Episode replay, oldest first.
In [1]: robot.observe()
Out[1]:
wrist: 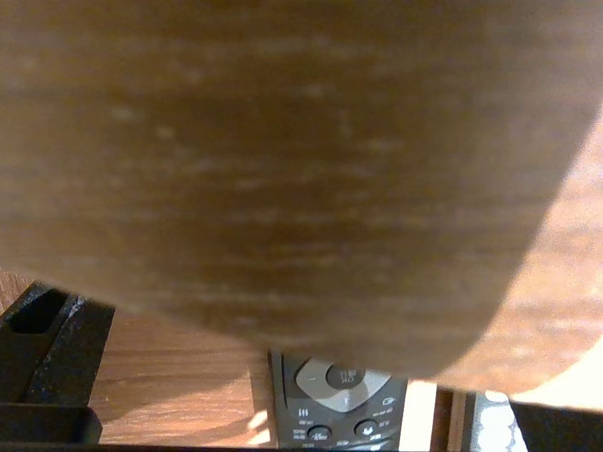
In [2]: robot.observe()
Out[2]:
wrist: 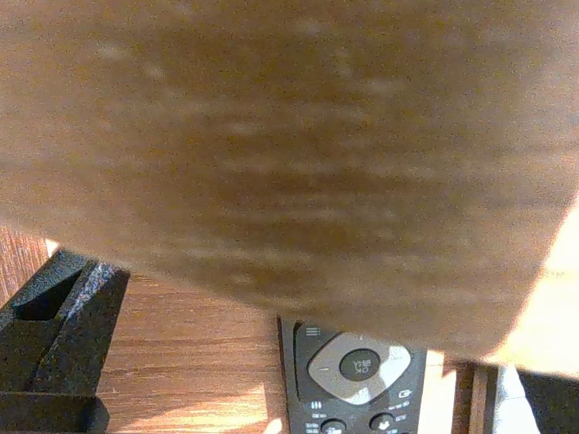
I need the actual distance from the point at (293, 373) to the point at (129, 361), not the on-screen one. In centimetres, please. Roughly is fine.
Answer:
approx. 7 centimeters
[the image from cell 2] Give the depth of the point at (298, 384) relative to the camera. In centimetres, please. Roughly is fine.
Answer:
approx. 15 centimeters
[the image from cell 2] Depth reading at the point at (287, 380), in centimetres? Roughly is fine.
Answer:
approx. 15 centimeters
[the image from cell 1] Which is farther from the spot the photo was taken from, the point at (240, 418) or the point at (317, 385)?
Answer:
the point at (240, 418)
